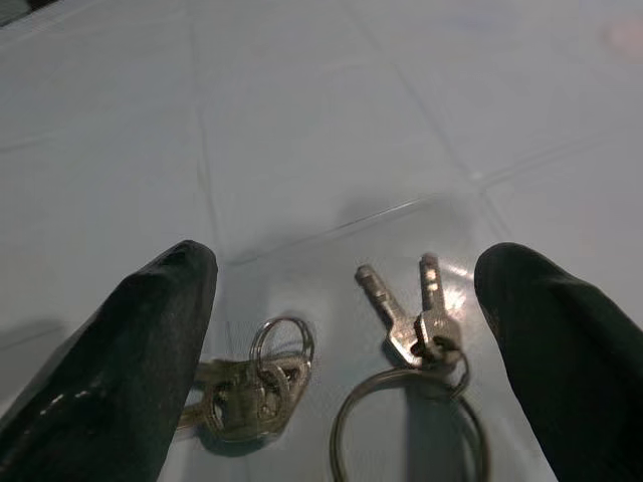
(1) Need depth of point (x=175, y=49) from the camera.
Solution: about 24.2 cm
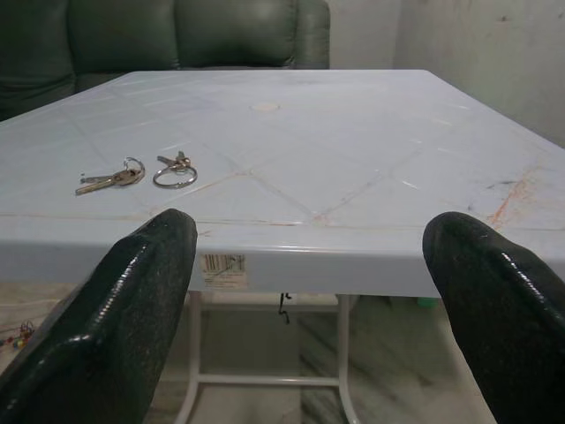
(2) Need depth of point (x=365, y=262) from the camera.
Solution: about 24.3 cm
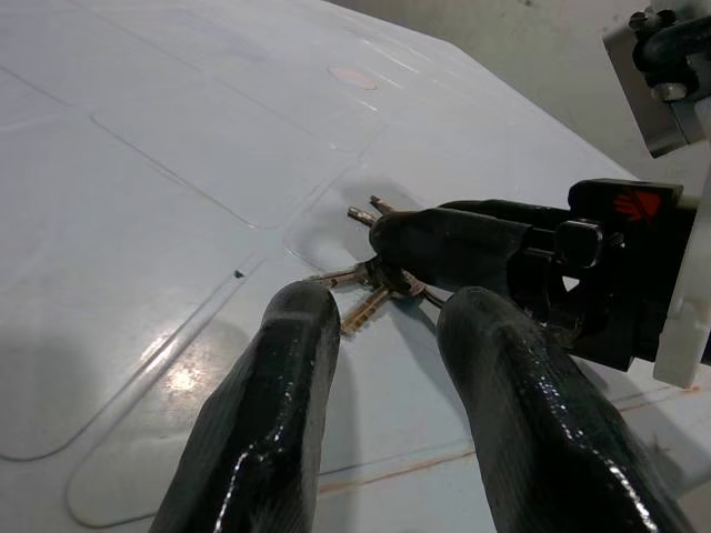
(3) Need depth of point (x=482, y=443) from the camera.
Solution: about 7.9 cm
